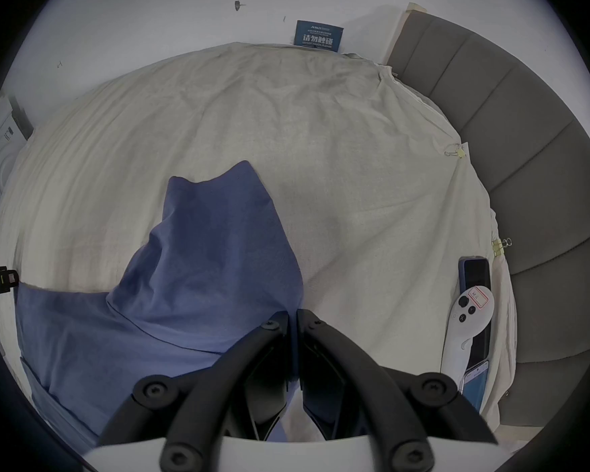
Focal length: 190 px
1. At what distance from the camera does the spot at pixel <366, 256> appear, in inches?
7.3 inches
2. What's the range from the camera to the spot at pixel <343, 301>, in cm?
16.9 centimetres
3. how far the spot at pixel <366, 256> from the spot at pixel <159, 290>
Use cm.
20.5 centimetres
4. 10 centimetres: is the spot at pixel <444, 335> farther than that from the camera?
yes
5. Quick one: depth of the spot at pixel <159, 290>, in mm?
144 millimetres
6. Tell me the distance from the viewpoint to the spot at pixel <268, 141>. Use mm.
229 millimetres
